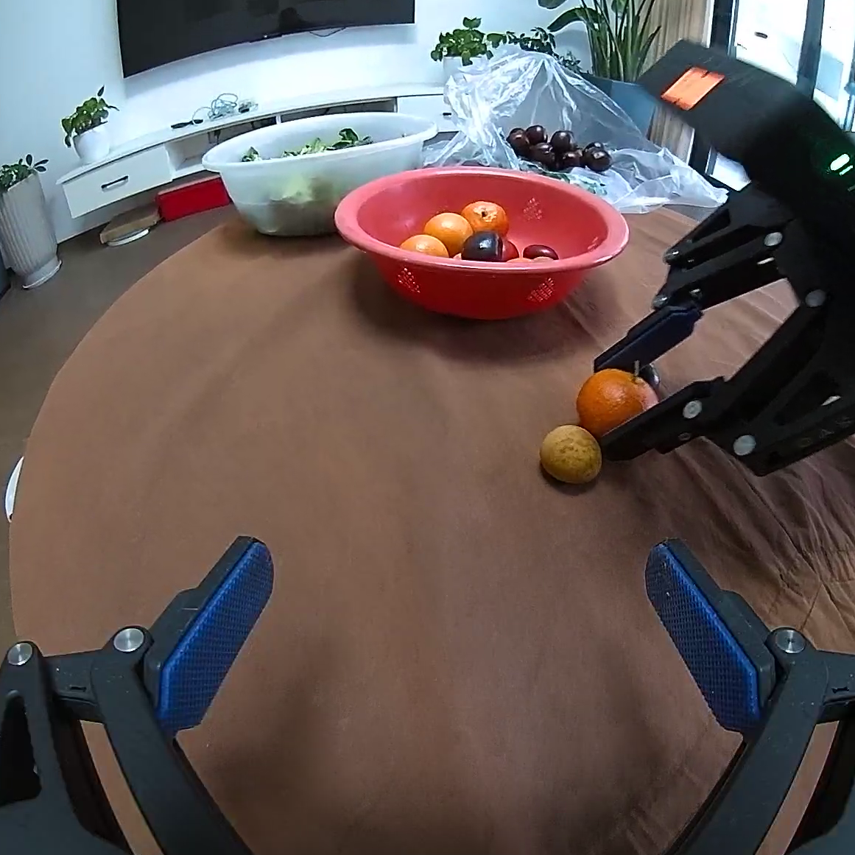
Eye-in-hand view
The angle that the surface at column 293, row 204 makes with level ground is 75 deg.
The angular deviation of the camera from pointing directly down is 42 deg.
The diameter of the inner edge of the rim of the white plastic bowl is 22.0 cm.
